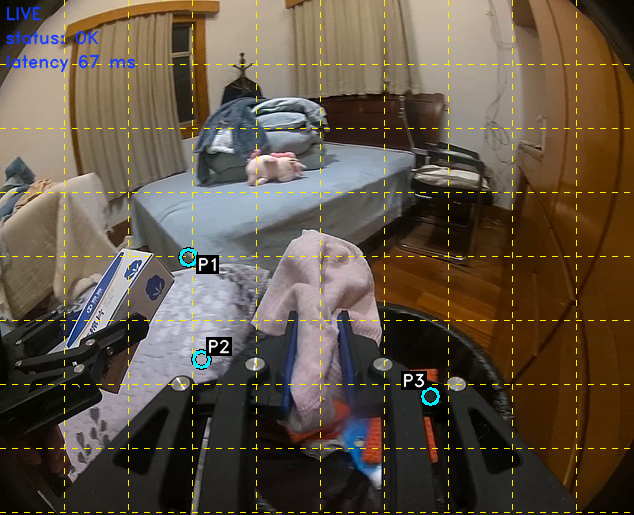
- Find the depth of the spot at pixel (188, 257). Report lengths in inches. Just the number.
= 27
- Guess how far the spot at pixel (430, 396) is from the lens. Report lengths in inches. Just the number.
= 3
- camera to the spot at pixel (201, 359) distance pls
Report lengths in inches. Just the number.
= 11
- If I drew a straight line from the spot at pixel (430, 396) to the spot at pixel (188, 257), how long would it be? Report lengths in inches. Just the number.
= 31
